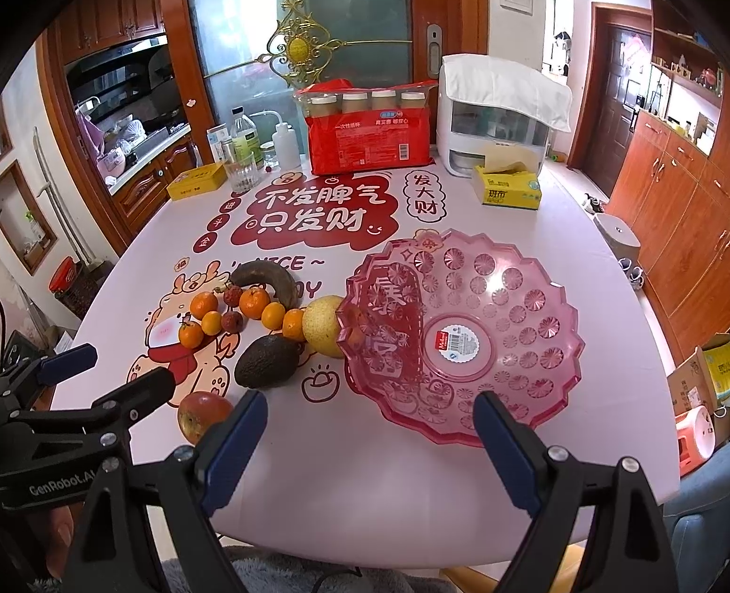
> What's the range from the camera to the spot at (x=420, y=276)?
14.8in
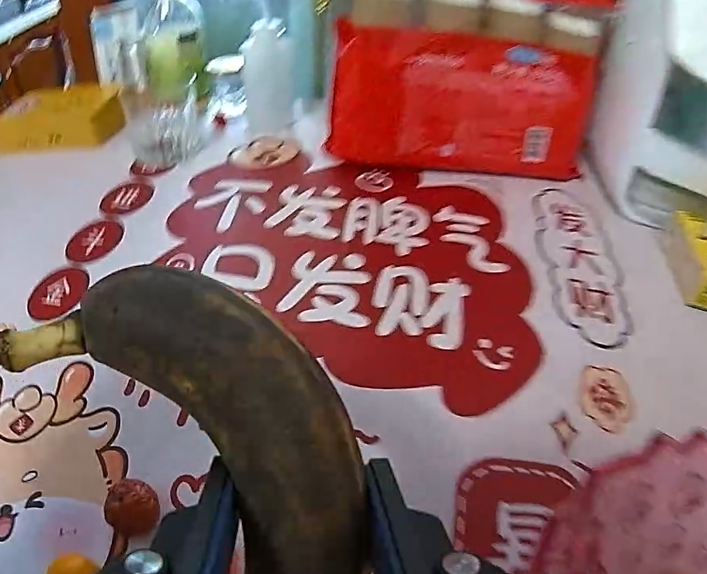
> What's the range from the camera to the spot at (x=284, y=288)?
14.6in
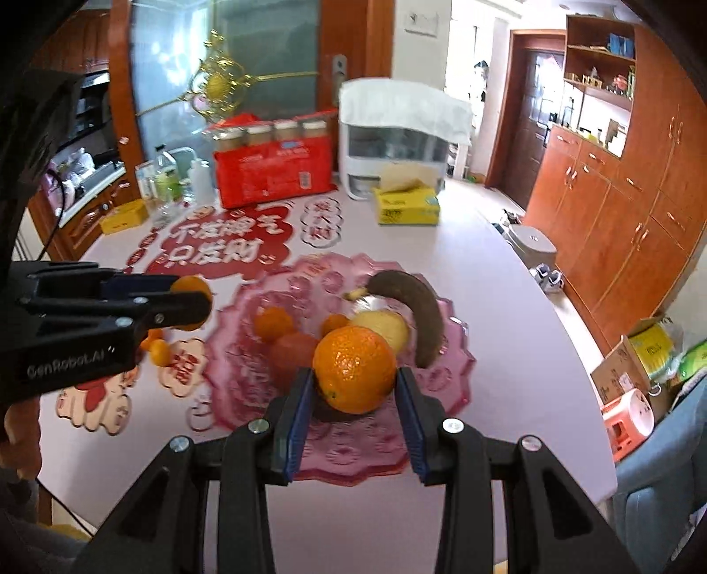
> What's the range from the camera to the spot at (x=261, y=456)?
2.7in
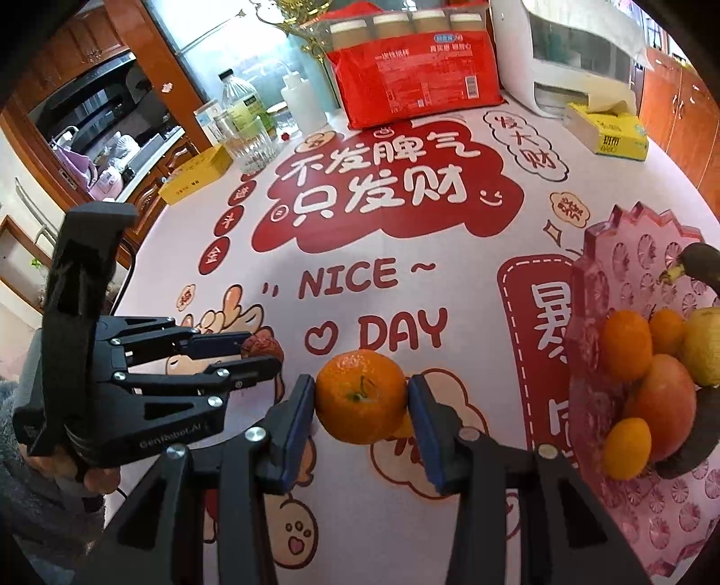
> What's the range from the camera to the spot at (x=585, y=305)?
4.4in
